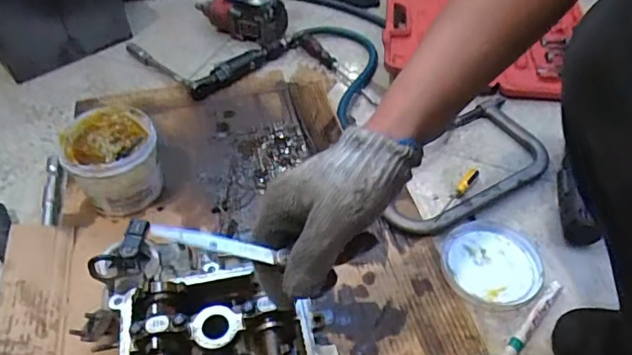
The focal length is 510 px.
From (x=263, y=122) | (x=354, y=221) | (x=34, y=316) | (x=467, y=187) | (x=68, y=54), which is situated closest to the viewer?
(x=354, y=221)

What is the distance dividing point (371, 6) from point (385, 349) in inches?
31.07

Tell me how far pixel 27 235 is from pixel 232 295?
32.6 centimetres

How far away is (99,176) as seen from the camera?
63.9 cm

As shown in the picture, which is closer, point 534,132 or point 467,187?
point 467,187

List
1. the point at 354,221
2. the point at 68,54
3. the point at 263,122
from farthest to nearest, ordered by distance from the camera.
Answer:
the point at 68,54
the point at 263,122
the point at 354,221

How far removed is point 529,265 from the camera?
0.65 meters

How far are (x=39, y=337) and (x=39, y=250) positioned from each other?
0.395ft

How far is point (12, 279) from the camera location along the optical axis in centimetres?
62.0

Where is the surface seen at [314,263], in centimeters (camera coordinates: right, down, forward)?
(-0.1, 5.8, 35.1)

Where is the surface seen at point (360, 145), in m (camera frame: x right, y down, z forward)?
(0.031, -0.022, 0.354)

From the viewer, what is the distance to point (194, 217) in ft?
2.34

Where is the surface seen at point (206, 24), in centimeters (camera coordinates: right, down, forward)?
(-21.4, -30.1, 100.7)

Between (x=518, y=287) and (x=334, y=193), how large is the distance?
388 millimetres

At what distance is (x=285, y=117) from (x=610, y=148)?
565 mm

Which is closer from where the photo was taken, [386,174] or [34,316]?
[386,174]

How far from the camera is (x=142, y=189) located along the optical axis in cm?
69.9

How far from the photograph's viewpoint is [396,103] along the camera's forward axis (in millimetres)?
369

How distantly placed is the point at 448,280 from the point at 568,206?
20.1cm

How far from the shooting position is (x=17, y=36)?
0.90 metres

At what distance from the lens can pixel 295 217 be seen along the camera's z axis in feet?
1.20

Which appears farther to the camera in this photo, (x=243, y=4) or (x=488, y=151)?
(x=243, y=4)

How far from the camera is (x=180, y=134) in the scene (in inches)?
32.79
